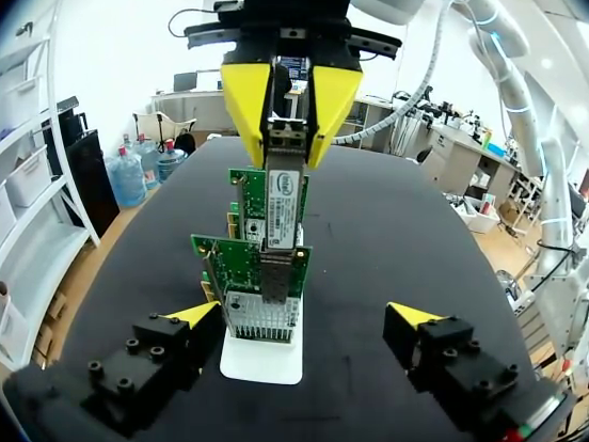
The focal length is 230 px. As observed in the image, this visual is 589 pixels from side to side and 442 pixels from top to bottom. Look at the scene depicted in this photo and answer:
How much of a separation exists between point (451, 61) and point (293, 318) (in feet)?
11.48

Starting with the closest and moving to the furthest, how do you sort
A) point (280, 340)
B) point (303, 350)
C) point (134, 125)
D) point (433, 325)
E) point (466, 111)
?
1. point (433, 325)
2. point (280, 340)
3. point (303, 350)
4. point (134, 125)
5. point (466, 111)

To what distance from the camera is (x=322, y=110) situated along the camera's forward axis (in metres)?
0.07

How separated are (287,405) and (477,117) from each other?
3.26 m

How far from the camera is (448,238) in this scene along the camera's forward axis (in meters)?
0.37

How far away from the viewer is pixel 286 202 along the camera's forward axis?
0.09 meters

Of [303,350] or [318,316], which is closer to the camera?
[303,350]

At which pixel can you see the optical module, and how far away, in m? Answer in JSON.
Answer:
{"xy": [284, 203], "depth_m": 0.088}

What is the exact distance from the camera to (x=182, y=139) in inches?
71.74

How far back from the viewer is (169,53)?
1950 mm

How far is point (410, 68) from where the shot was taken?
83.59 inches

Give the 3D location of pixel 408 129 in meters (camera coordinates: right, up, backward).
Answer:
(1.228, 1.002, -2.077)

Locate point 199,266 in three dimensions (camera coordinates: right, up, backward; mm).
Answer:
(-127, -60, -276)

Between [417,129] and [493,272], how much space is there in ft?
6.99

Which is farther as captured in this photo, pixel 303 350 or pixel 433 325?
pixel 303 350

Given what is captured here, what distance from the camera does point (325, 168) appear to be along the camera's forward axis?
54.1cm

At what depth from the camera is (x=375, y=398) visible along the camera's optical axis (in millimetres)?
161

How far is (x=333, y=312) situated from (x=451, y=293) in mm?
197
